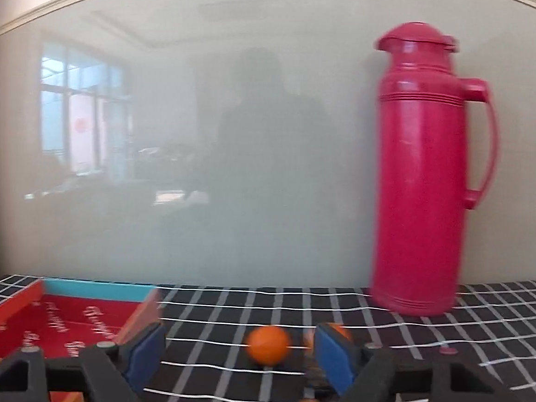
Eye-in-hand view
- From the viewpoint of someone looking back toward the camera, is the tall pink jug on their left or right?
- left
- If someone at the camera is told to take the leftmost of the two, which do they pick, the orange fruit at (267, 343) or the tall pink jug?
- the orange fruit
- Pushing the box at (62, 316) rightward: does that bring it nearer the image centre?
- yes
